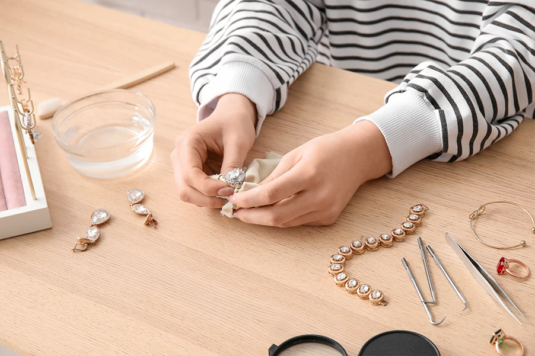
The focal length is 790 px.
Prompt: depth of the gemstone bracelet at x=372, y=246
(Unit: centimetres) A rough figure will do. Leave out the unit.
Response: 75

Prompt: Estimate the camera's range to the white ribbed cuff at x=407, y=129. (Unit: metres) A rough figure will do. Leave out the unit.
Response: 0.82

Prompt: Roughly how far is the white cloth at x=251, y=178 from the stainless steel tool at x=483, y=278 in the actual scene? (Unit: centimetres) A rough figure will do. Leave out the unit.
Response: 24

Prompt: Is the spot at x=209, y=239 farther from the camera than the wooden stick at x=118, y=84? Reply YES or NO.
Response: NO

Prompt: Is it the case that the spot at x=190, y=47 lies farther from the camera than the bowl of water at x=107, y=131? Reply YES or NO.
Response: YES

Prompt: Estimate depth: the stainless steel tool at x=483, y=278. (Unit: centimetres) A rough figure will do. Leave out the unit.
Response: 71

